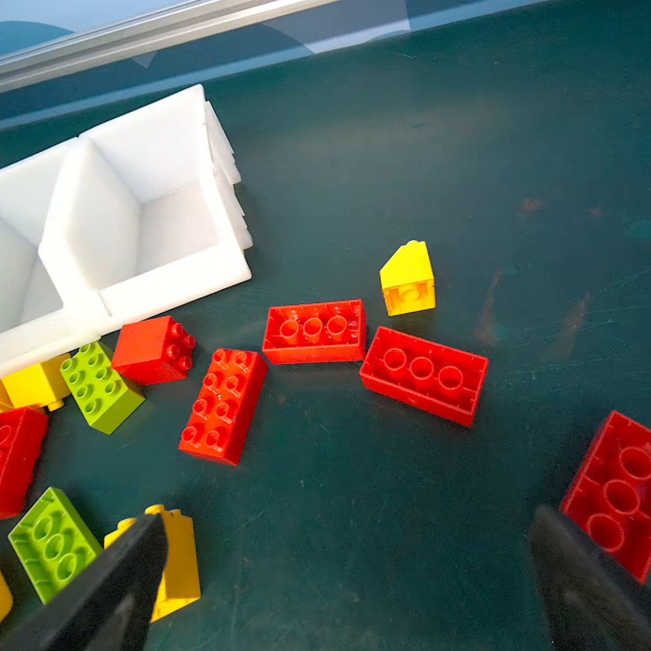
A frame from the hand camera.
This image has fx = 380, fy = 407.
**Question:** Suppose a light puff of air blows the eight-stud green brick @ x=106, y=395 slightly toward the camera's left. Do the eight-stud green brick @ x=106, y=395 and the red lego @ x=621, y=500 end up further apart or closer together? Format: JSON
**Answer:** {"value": "further apart"}

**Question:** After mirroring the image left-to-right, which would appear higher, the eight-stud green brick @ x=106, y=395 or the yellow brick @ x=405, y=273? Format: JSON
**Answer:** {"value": "the yellow brick"}

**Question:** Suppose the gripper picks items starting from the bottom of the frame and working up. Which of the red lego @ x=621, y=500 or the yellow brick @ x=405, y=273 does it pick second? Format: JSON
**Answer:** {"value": "the yellow brick"}

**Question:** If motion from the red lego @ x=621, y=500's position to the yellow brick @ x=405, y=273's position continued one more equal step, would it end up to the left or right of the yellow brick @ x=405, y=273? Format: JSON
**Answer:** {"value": "left"}

